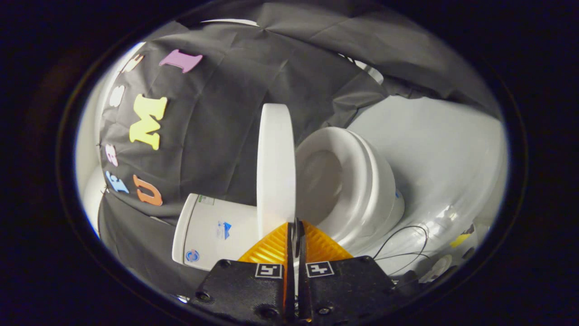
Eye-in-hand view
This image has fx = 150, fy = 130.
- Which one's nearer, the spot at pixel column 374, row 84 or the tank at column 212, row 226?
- The tank at column 212, row 226 is the nearer one.
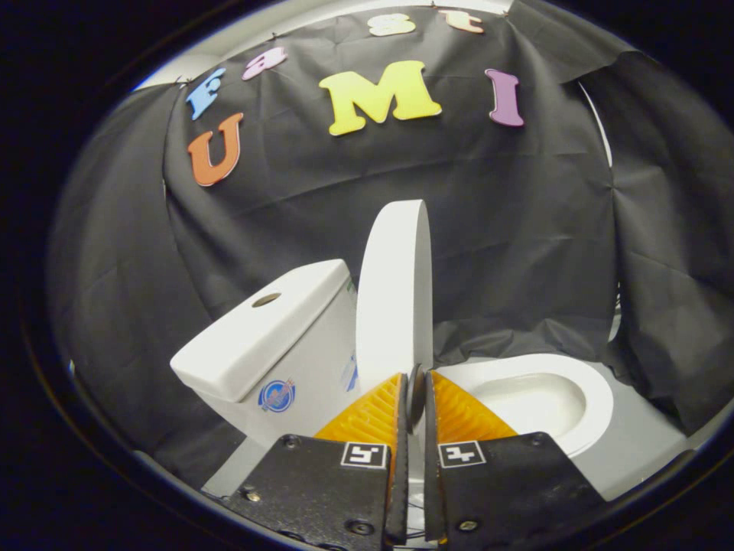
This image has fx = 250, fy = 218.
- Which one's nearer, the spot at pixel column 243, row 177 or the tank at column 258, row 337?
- The tank at column 258, row 337 is the nearer one.
